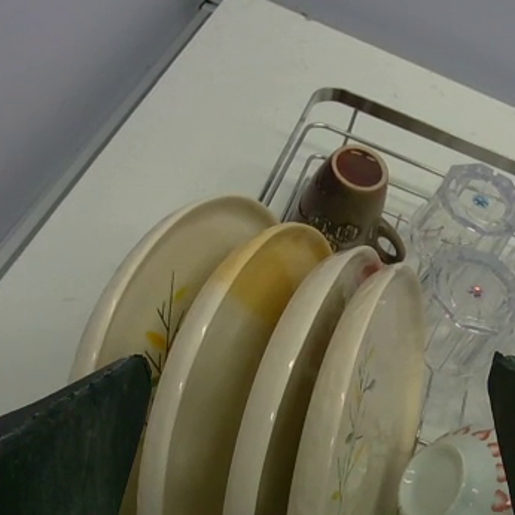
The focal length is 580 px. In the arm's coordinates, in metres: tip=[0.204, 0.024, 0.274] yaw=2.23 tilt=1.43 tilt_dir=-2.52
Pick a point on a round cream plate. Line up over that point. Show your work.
Round cream plate: pixel (268, 439)
Where the gripper would land: (273, 476)
Offset right in the picture ≈ -0.003 m
Offset up in the picture ≈ 0.010 m
Picture right, in the arm's axes = (cos(yaw), sin(yaw)) = (cos(2.23), sin(2.23)) = (-0.612, 0.790)
Picture up, in the arm's axes = (-sin(yaw), cos(yaw)) = (-0.790, -0.612)
Move = offset right × picture right + offset up × picture up = -0.003 × (-0.612, 0.790) + 0.010 × (-0.790, -0.612) = (-0.006, -0.008) m
Goal = tip + move = (0.204, 0.024) + (-0.006, -0.008) = (0.198, 0.016) m
Length of the move = √((-0.006)² + (-0.008)²) = 0.010 m
Lined up to begin with (within 0.02 m)? 0.010 < 0.02, so yes
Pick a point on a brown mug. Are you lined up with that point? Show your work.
Brown mug: pixel (341, 201)
Where the gripper would land: (273, 476)
Offset right in the picture ≈ 0.046 m
Offset up in the picture ≈ 0.216 m
Picture right, in the arm's axes = (cos(yaw), sin(yaw)) = (cos(2.23), sin(2.23)) = (-0.612, 0.790)
Picture up, in the arm's axes = (-sin(yaw), cos(yaw)) = (-0.790, -0.612)
Move = offset right × picture right + offset up × picture up = 0.046 × (-0.612, 0.790) + 0.216 × (-0.790, -0.612) = (-0.199, -0.096) m
Goal = tip + move = (0.204, 0.024) + (-0.199, -0.096) = (0.005, -0.072) m
Length of the move = √((-0.199)² + (-0.096)²) = 0.221 m
Lined up (within 0.02 m)? 0.221 ≥ 0.02, so no
